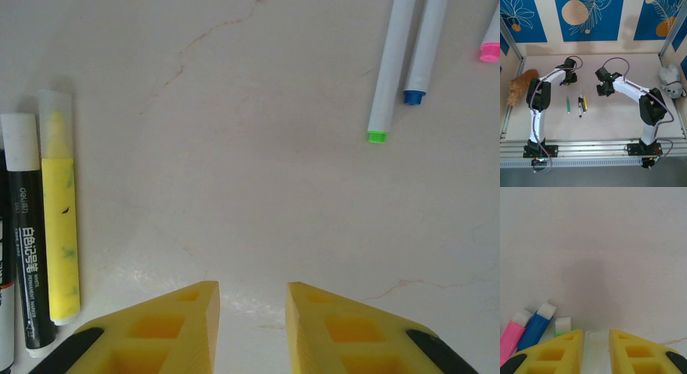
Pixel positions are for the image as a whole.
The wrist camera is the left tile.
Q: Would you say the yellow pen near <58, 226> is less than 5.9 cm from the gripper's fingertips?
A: Nope.
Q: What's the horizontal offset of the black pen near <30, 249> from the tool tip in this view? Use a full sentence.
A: Relative to the jaws, the side-to-side position of the black pen near <30, 249> is 12.5 cm to the left.
